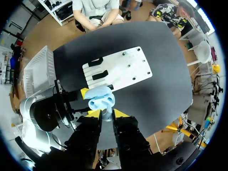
distance camera to point 102,31 (m): 0.34
viewer distance to point 99,47 (m): 0.34
camera depth of point 63,39 (m): 1.15
point 109,47 behind point 67,117 (depth) (m): 0.20
point 167,127 camera range (m): 1.10
Distance (point 99,47, point 67,117) (m): 0.32
sensor-to-point 146,104 distance (m): 0.32
estimated 3D distance, point 146,104 to point 63,39 (m): 1.74
